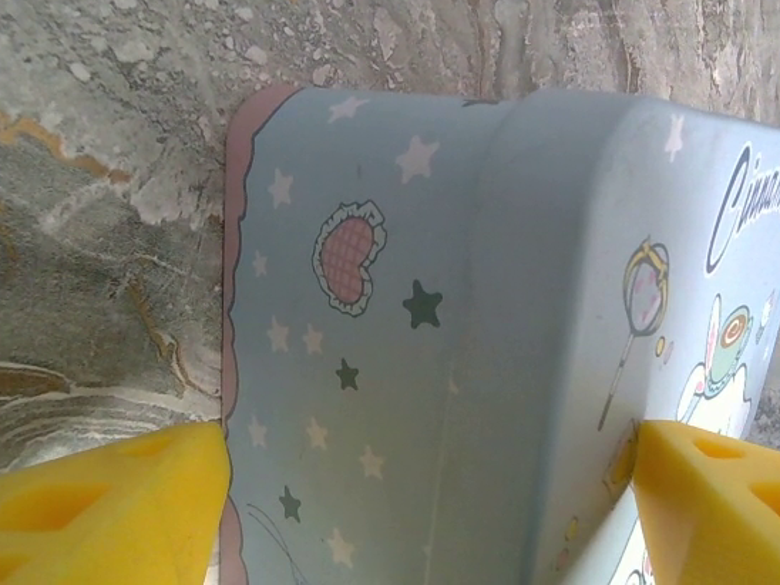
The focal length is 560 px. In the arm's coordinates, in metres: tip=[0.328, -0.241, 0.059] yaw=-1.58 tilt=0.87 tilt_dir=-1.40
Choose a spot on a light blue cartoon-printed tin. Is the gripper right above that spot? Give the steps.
Light blue cartoon-printed tin: pixel (473, 286)
Going straight down, the gripper lands at: (426, 454)
Gap right in the image ≈ -0.007 m (measured in the arm's xy plane; from this camera angle, the point appears right of the landing spot)
Gap up in the image ≈ 0.036 m
Image right, in the arm's axes = (cos(yaw), sin(yaw)) = (cos(-1.58), sin(-1.58)) = (-0.009, -1.000)
Image up, in the arm's axes = (-sin(yaw), cos(yaw)) = (1.000, -0.009)
Move = gap right · image right + gap up · image up = -0.007 · (-0.009, -1.000) + 0.036 · (1.000, -0.009) = (0.036, 0.007) m
Target = tip + move = (0.328, -0.241) + (0.036, 0.007) = (0.364, -0.234) m
Distance to move = √(0.036² + 0.007²) = 0.037 m
Lined up (within 0.02 m)? 0.037 ≥ 0.02, so no
